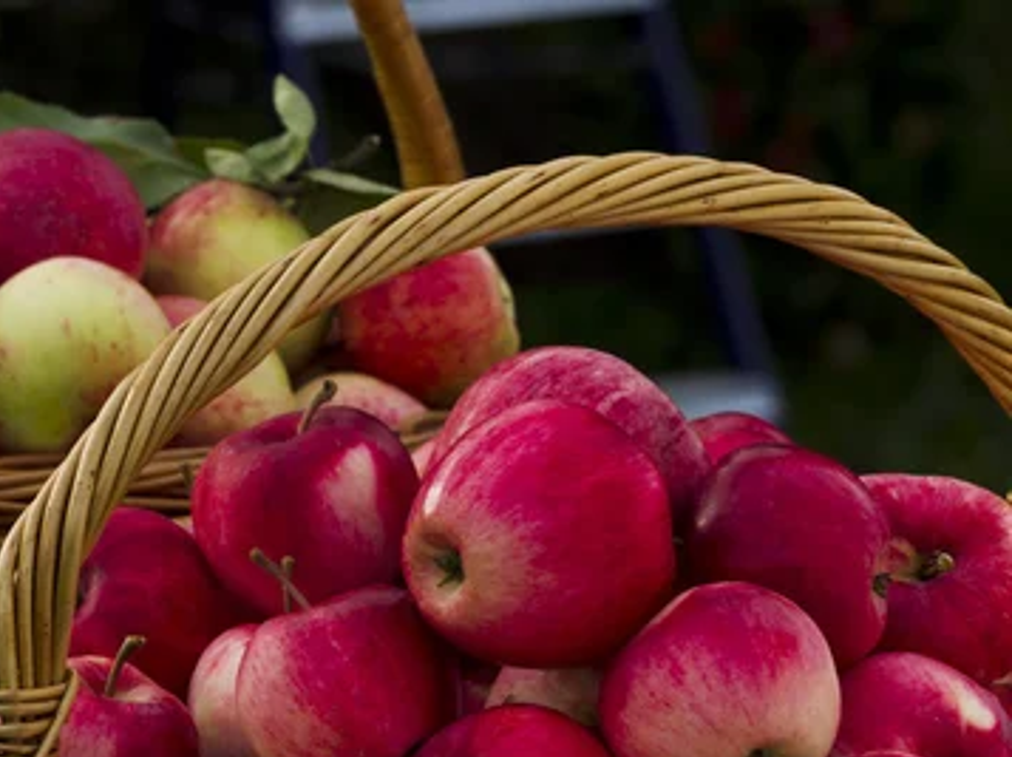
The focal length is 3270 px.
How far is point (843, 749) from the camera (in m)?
0.814
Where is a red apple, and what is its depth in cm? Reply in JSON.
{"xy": [540, 540], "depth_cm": 80.0}
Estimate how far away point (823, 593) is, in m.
0.821
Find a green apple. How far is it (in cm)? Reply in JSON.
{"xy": [52, 352], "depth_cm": 100.4}
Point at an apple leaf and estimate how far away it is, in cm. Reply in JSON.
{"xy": [100, 131], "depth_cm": 117.3}
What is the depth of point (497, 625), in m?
0.806
